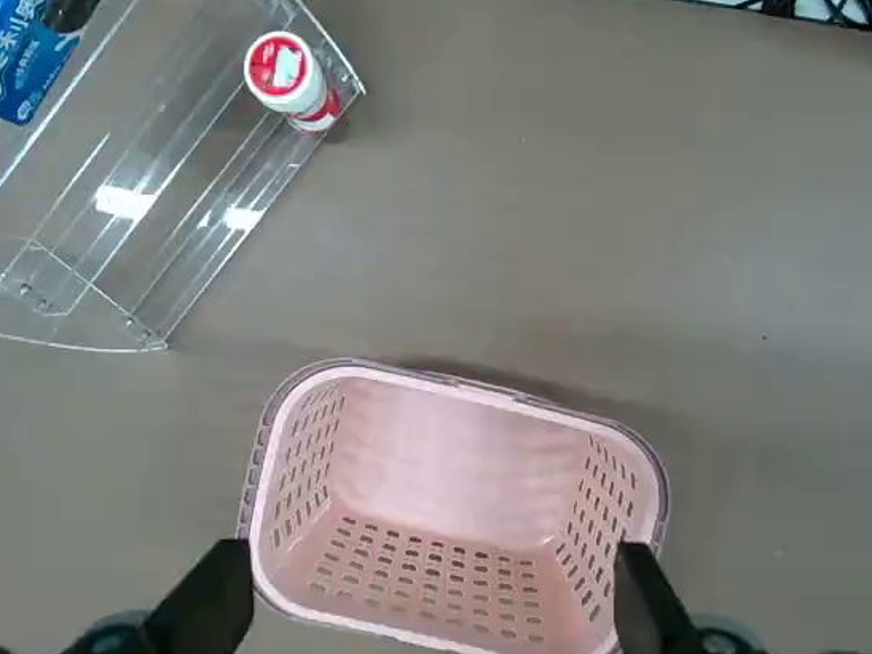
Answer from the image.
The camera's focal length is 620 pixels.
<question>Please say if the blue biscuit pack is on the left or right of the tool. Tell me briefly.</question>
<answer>Looks like left.</answer>
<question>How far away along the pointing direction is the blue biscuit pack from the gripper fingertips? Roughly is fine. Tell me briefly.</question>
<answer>Approx. 207 mm.</answer>
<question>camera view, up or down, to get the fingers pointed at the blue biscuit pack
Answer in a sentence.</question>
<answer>It's up.</answer>
